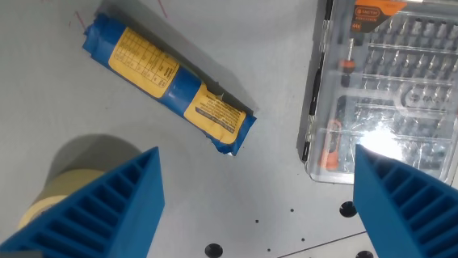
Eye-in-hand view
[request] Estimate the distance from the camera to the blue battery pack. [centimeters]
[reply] ~37.3 centimetres
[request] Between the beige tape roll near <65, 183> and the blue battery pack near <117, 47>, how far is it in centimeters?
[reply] ~13.1 centimetres
